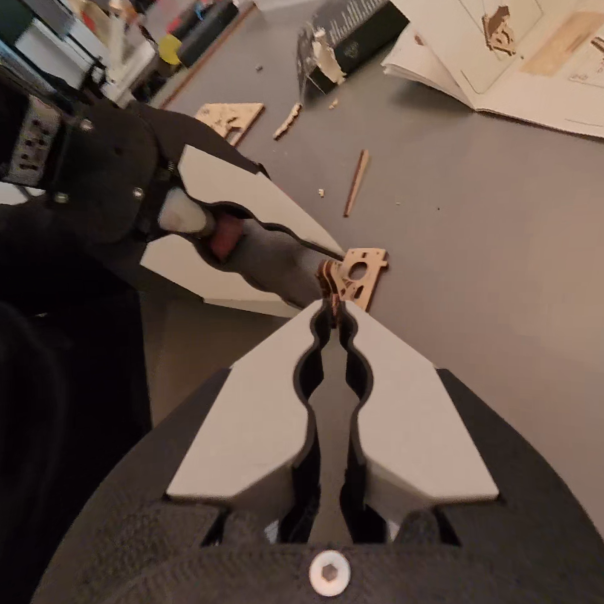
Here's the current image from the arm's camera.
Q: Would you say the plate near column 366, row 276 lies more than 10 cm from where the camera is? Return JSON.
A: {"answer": true}
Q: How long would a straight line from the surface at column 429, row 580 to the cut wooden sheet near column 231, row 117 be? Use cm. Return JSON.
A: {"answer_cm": 47.9}
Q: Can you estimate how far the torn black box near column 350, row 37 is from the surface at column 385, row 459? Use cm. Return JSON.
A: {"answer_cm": 34.6}
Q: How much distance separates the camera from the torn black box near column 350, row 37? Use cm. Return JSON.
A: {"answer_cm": 30.6}
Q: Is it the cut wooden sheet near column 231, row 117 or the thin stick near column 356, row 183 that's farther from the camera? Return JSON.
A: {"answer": "cut wooden sheet"}
